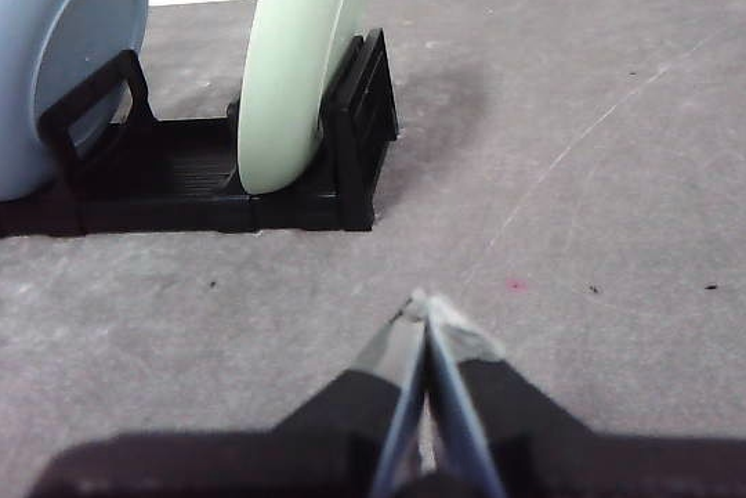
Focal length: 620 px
Wrist image vertical direction from the gripper's centerline for the light blue plate at (50, 29): Up.
Wrist image vertical direction from the gripper's centerline for the sage green plate at (307, 29): Up.
fingertip plane to the light blue plate at (50, 29): 8 in.
jaw tips to the sage green plate at (307, 29) forward along the tool axis: 6 in.
the light blue plate at (50, 29) offset from gripper (L/R): Left: 8 in.
